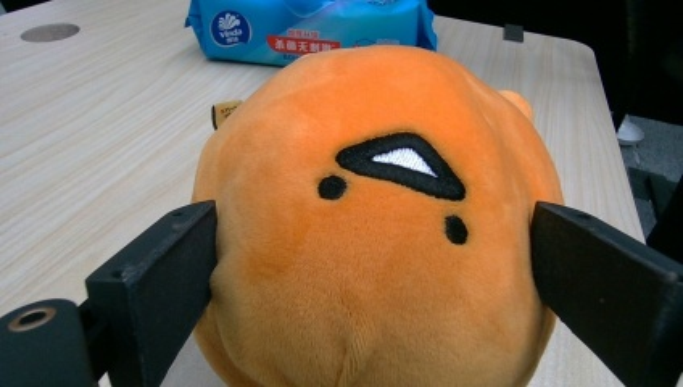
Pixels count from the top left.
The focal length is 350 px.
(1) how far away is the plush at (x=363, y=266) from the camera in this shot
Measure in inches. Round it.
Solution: ~3 inches
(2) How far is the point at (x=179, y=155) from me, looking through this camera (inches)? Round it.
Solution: ~9 inches
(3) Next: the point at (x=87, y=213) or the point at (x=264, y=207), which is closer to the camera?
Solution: The point at (x=264, y=207)
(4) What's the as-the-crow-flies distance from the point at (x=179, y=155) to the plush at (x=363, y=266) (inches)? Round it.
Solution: ~8 inches
